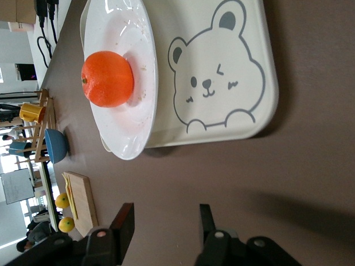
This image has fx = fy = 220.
camera range to the spot at (263, 173) = 180 mm
the bear drawing near (217, 82) range from camera = 198 mm
straight-line distance the spot at (46, 8) to the spot at (263, 173) = 816 mm
distance between the spot at (41, 257) and the bear drawing near (217, 82) = 171 mm
the spot at (152, 41) distance from the spot at (309, 77) = 137 mm
nearer to lens (the spot at (41, 257) / the spot at (241, 121)) = the spot at (41, 257)
camera depth of the spot at (152, 41) = 207 mm
more remote of the spot at (127, 123) and the spot at (46, 8) = the spot at (46, 8)
